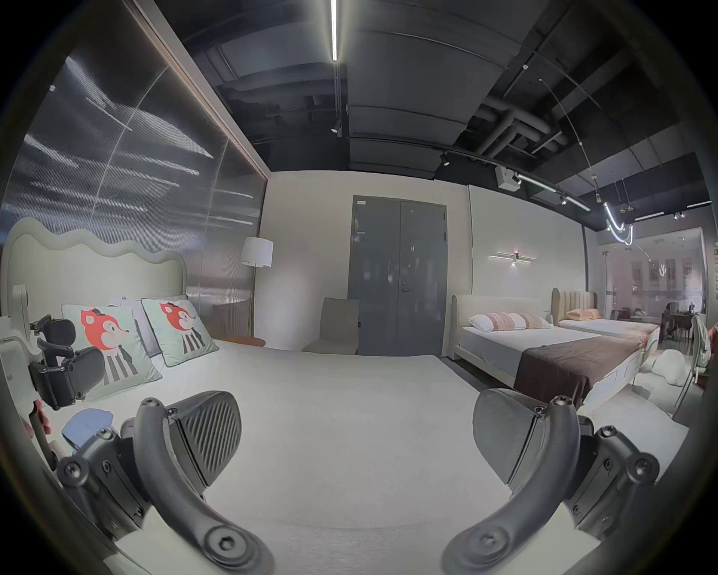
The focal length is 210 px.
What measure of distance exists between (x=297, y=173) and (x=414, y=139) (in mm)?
1840

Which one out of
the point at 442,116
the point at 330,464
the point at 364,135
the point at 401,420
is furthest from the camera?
the point at 364,135

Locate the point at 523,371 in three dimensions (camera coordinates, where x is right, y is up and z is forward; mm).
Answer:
(1381, -692, 1354)

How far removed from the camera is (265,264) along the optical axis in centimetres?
222.9

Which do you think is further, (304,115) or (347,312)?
(304,115)

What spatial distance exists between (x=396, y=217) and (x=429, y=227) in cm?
51.0

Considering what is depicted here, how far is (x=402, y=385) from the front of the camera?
907mm

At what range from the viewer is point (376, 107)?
1.656m

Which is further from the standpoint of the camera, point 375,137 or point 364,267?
point 364,267

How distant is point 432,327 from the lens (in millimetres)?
3002

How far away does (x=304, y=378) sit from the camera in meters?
0.931

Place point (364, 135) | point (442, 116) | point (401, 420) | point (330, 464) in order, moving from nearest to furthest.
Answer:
point (330, 464) → point (401, 420) → point (442, 116) → point (364, 135)

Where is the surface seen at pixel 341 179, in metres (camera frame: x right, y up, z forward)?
(-0.271, 1.663, 2.956)

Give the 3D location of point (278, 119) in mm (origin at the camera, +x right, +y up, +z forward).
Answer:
(-1366, 2854, 2673)

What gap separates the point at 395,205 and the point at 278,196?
179.0cm

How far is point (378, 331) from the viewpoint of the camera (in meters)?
2.957

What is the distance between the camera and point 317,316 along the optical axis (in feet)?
9.468

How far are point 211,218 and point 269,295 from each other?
136.9 centimetres

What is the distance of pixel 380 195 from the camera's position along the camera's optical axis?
2976 millimetres

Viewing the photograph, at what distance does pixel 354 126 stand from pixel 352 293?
2.148 metres

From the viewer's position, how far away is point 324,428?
0.557 meters

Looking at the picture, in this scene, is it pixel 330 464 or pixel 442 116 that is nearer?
pixel 330 464

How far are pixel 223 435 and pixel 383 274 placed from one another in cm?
290.5
